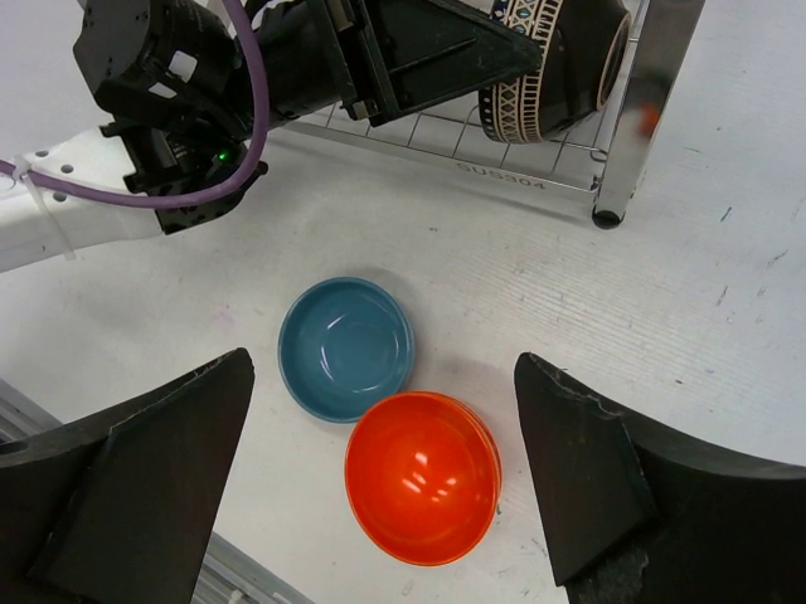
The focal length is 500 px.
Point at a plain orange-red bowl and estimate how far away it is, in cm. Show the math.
Position in the image: (421, 464)
Opposite edges: (422, 393), (422, 564)
Size in the image = 564 - 393 = 171 px
Actual size ≈ 11.1 cm
Depth = focal length · actual size / size in the image = 500 · 11.1 / 171 = 32.5 cm
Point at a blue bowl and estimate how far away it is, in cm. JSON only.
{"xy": [345, 349], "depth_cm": 43.5}
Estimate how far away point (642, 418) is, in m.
0.10
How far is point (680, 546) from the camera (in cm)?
6.3
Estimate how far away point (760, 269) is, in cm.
34.4
